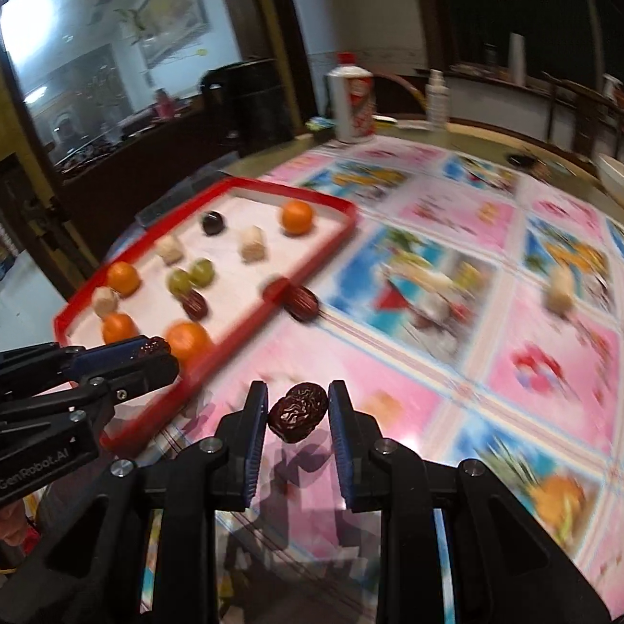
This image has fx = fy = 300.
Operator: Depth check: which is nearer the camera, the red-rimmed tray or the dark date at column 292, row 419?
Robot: dark date
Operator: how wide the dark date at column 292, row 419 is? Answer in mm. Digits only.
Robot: 17
